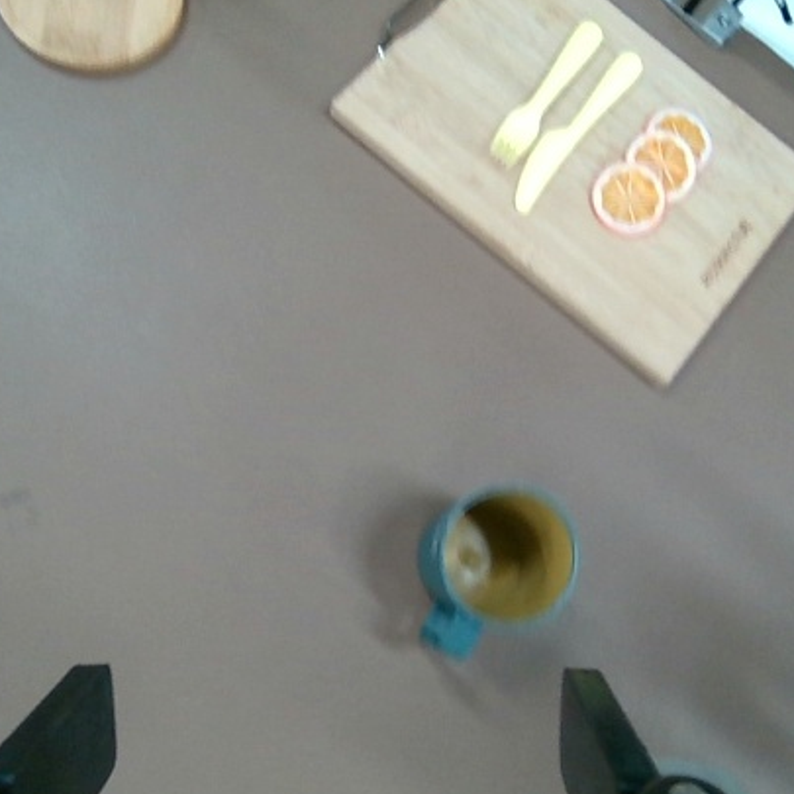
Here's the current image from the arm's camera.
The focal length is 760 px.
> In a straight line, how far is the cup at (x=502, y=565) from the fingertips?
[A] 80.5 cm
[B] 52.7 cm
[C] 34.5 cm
C
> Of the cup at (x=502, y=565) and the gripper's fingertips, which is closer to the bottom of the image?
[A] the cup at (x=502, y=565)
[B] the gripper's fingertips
B
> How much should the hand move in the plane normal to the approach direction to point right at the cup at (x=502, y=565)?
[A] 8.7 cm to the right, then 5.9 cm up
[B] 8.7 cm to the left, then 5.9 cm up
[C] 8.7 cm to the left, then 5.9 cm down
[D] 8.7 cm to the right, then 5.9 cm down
D
